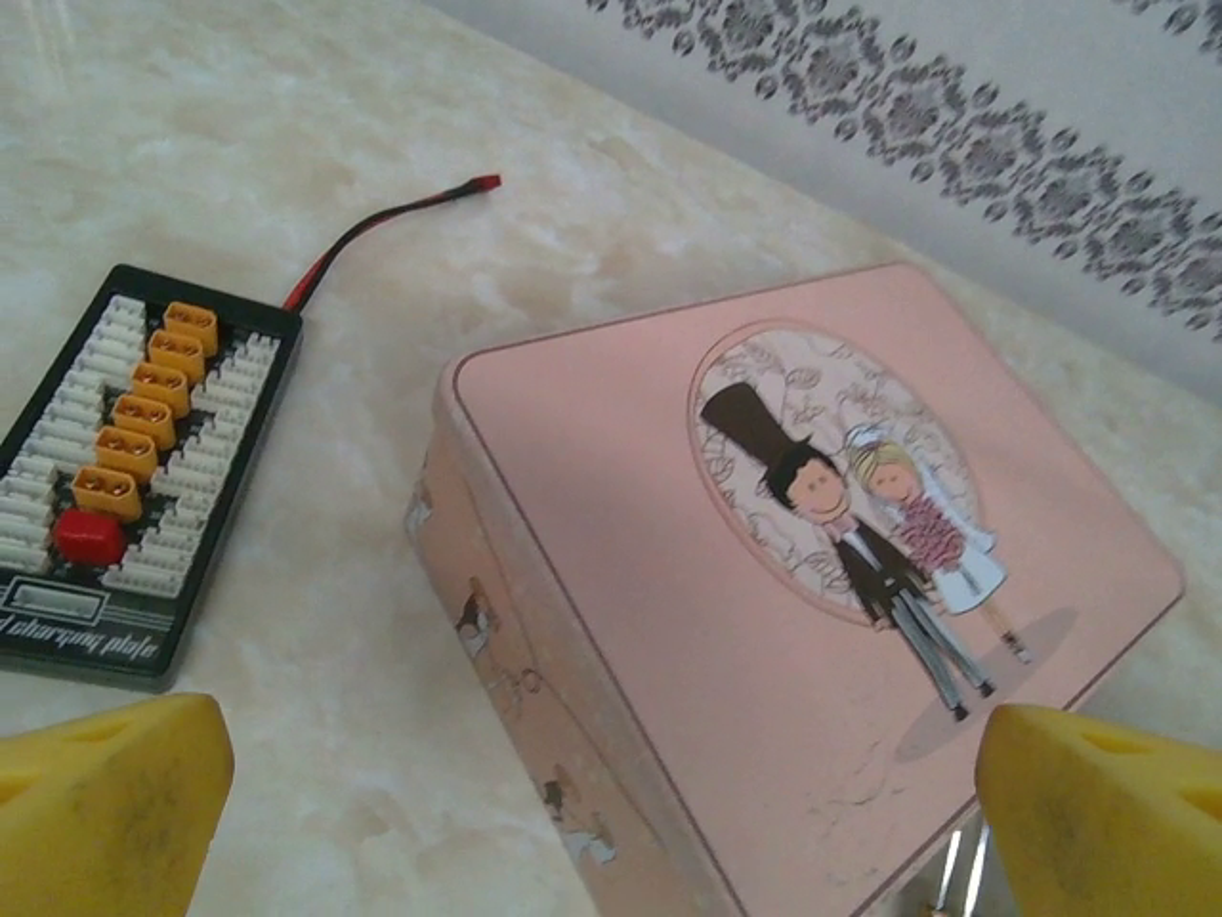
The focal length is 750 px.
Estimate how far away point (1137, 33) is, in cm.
42.3
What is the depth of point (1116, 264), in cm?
52.2
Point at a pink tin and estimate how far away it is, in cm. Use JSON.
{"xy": [749, 545], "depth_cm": 22.0}
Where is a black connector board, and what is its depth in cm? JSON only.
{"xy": [125, 469], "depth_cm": 23.1}
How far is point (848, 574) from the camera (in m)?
0.228
